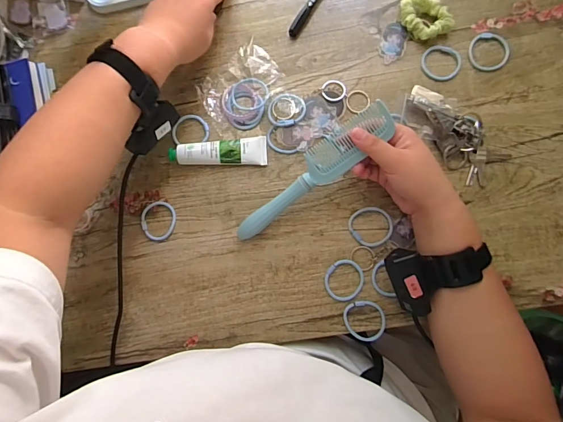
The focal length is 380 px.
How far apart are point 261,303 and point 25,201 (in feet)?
0.887

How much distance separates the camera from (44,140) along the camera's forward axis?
12.37 inches

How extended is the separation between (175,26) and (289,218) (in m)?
0.255

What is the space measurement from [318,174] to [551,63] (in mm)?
330

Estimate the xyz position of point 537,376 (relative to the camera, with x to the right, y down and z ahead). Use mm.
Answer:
(251, 162, 368)

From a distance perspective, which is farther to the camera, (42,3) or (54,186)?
(42,3)

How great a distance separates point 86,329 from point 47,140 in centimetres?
26.5

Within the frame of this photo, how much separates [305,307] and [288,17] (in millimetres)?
380

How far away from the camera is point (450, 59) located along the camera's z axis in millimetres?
481

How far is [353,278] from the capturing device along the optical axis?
454mm

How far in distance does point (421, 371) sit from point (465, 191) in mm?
268

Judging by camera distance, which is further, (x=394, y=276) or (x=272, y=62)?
(x=272, y=62)

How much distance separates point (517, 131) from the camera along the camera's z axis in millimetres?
464

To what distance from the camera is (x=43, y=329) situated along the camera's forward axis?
26.1 centimetres

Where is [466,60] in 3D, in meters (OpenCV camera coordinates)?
(0.236, -0.192, 0.478)

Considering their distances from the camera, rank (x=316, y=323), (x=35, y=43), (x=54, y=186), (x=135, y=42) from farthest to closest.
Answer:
(x=35, y=43), (x=316, y=323), (x=135, y=42), (x=54, y=186)

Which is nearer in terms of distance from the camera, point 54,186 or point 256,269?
point 54,186

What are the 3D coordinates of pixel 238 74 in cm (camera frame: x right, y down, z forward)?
(-5.7, -18.0, 49.6)

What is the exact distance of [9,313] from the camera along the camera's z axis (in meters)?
0.245

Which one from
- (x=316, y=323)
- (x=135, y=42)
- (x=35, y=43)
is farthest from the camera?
(x=35, y=43)

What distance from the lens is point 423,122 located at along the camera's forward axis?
46.4 cm

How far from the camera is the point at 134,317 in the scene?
0.469 metres

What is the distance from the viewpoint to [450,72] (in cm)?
47.5
